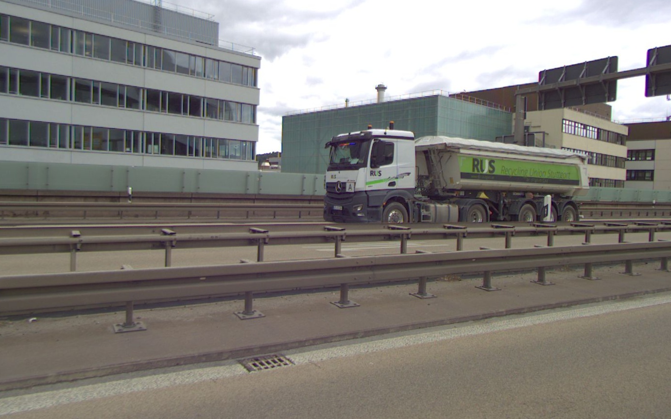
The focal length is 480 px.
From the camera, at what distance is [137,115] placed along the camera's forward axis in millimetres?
40071

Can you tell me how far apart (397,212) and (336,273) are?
33.8 feet

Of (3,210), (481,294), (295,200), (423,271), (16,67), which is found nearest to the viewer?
(423,271)

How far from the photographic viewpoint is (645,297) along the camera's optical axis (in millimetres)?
7810

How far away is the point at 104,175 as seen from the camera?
18.4m

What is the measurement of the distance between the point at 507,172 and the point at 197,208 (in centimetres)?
1277

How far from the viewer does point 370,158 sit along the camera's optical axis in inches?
636

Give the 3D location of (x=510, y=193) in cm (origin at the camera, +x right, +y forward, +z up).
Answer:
(684, 1961, 63)

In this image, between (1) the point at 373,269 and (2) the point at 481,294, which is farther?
(2) the point at 481,294

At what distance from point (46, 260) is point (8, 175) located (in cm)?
1182

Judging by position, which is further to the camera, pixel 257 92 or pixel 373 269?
pixel 257 92

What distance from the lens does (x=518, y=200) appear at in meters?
20.7

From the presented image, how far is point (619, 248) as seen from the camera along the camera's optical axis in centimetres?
916

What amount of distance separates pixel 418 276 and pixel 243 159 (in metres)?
43.0

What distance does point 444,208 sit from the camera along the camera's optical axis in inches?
666

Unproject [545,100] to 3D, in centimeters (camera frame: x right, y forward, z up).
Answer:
(1301, 3114, 656)

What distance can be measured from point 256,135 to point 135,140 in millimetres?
12581

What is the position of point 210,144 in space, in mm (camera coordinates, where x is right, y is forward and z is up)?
(-12275, 45604, 6107)

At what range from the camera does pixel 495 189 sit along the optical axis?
19015mm

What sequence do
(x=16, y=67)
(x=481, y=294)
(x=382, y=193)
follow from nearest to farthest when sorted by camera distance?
(x=481, y=294), (x=382, y=193), (x=16, y=67)

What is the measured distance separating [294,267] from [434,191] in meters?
11.8

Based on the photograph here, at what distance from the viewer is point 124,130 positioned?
39.5 metres

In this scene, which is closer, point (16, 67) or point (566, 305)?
point (566, 305)
